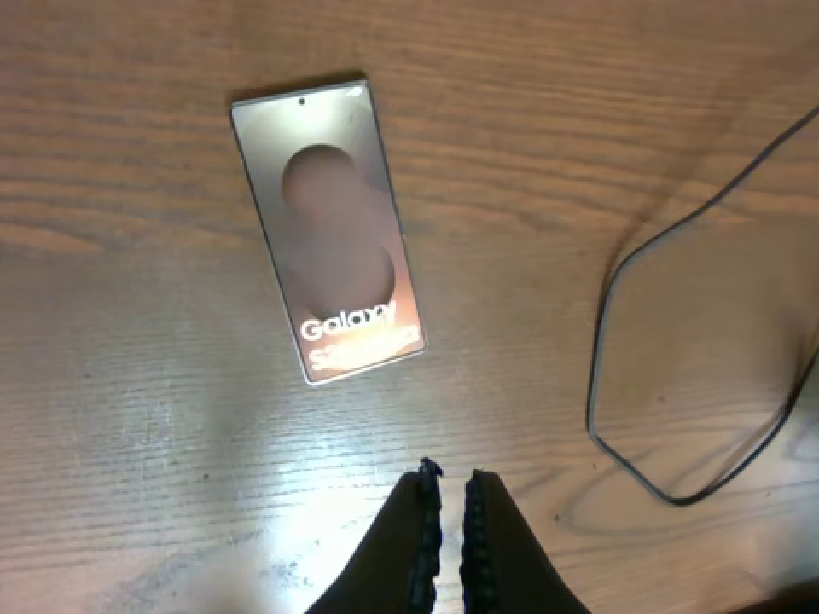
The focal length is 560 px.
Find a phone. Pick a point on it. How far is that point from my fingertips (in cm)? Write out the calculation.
Where the fingertips would meet: at (449, 504), depth ≈ 9.5 cm
Phone: at (307, 137), depth ≈ 29.8 cm
Forward = object depth - fingertip depth = 29.8 - 9.5 = 20.3 cm
Right of the fingertips ≈ -7.8 cm
Down from the fingertips ≈ -12.6 cm
Straight-line distance = √(forward² + right² + down²) = √(20.3² + (-7.8)² + (-12.6)²) = 25.1 cm
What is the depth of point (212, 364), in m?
0.32
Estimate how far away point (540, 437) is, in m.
0.41
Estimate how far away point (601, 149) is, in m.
0.37
